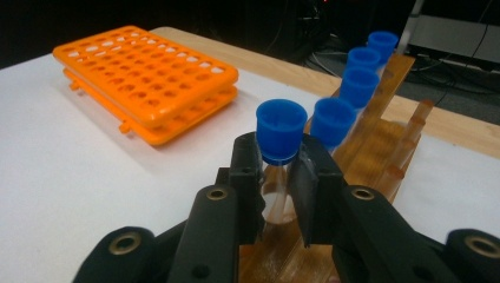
### How far does the blue cap at (282, 114) extend at its longest, in meters?
0.019 meters

### will need to grip the blue cap at (282, 114), how wide is it
(in meters)
0.013 meters

